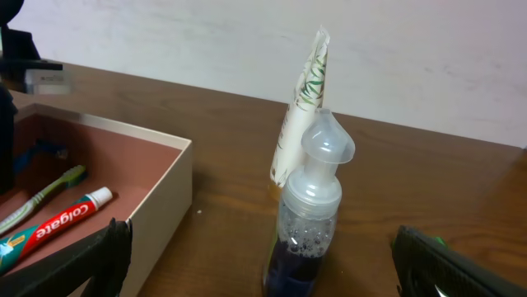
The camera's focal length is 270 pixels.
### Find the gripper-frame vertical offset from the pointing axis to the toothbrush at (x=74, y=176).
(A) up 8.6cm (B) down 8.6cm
B

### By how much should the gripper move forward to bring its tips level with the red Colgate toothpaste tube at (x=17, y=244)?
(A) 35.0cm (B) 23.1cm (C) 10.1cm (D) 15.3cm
C

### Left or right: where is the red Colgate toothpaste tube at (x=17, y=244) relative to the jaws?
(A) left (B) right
A

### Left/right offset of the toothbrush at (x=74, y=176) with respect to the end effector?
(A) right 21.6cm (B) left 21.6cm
B

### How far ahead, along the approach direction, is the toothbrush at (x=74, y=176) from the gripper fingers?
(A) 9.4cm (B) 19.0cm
B

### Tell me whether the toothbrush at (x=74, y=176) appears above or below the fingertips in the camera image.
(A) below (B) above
B

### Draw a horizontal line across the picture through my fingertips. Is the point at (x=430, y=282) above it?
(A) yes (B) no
B

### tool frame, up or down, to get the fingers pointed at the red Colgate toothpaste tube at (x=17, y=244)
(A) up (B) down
B

